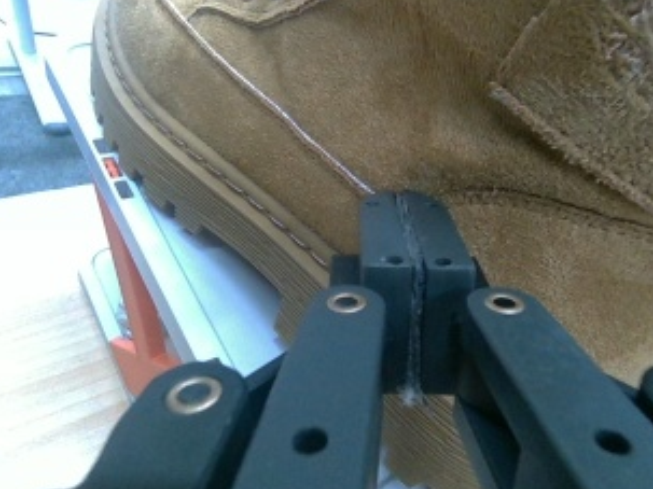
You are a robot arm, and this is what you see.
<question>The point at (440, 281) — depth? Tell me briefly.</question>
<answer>8.4 centimeters, roughly.</answer>
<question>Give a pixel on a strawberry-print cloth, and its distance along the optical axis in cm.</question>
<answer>No strawberry-print cloth in view, so I can't say.</answer>
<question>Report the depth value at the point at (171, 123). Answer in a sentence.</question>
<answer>The depth is 16.6 centimeters.</answer>
